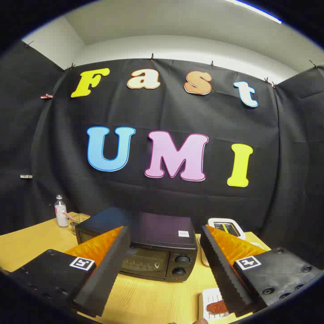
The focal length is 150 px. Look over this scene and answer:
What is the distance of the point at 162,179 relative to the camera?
853 mm

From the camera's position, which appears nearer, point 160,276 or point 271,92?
point 160,276

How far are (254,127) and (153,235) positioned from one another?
1.00 m

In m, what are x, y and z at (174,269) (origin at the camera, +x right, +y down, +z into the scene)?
(0.029, 0.304, 0.271)

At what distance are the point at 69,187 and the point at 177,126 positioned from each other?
2.722 ft

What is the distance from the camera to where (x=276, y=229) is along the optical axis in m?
0.69

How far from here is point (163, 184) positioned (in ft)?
2.79

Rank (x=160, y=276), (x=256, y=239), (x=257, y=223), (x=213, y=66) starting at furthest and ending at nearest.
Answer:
(x=213, y=66) → (x=257, y=223) → (x=256, y=239) → (x=160, y=276)

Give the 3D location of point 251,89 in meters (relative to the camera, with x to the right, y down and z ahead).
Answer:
(0.731, -0.696, 0.907)

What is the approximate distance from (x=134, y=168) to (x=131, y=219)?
0.47 m

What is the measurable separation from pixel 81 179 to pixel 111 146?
315mm

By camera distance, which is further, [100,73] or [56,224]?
[100,73]

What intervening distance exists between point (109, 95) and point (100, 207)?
2.818 feet

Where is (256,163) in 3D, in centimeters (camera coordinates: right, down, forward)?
(63.6, 0.9, 84.6)

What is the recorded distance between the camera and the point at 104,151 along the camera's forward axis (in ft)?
2.85

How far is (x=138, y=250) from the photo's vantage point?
0.28 m

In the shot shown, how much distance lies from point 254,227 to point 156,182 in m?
0.80

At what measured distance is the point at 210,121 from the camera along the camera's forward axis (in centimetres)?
88.1

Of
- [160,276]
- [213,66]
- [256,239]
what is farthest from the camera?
[213,66]

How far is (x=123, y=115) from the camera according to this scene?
88.5 centimetres

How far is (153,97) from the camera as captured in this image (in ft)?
2.93

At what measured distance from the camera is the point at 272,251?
5.7cm

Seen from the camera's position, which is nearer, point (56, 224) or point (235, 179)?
point (56, 224)
